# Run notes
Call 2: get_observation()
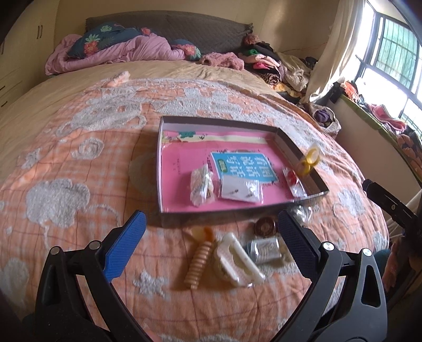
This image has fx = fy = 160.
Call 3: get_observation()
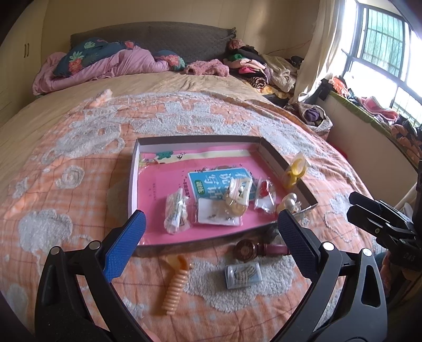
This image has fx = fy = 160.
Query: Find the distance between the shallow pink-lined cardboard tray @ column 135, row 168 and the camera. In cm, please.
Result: 26.1
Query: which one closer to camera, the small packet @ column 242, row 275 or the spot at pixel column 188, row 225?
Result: small packet @ column 242, row 275
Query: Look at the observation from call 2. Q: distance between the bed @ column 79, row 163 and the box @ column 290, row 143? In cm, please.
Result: 46.3
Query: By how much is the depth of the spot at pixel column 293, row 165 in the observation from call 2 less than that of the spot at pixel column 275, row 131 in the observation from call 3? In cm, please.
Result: 20.1
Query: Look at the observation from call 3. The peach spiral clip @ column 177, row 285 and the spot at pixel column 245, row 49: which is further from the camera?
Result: spot at pixel column 245, row 49
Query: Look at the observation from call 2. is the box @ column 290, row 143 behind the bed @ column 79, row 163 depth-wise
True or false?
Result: True
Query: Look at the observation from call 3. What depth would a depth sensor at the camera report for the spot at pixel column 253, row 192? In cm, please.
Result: 29.1
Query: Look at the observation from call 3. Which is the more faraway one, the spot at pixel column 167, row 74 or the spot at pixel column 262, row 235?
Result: spot at pixel column 167, row 74
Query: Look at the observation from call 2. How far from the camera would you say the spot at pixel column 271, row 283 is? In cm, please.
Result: 16.2
